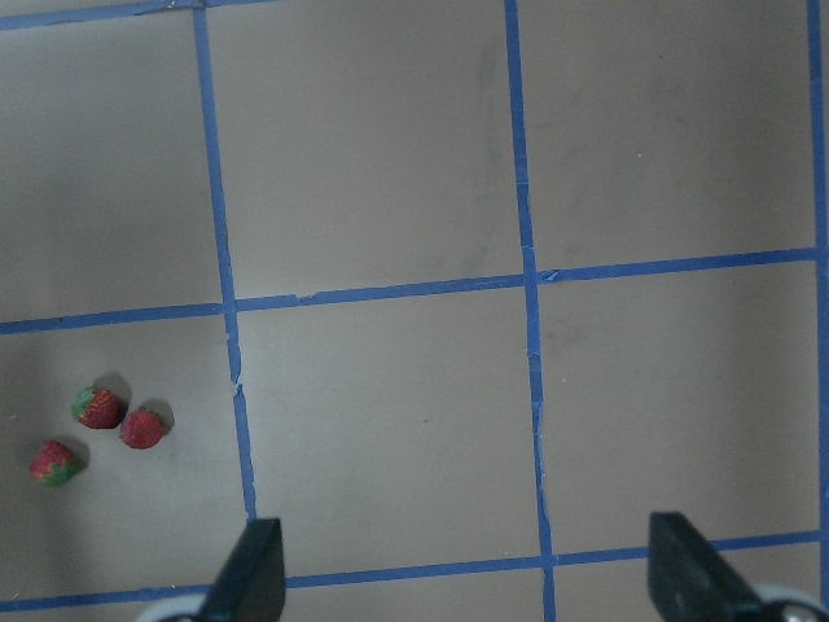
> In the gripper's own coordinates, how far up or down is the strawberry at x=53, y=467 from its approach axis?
down: 9.5 cm
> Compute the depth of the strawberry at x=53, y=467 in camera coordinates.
approximately 47.0 cm
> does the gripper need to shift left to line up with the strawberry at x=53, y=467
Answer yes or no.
yes
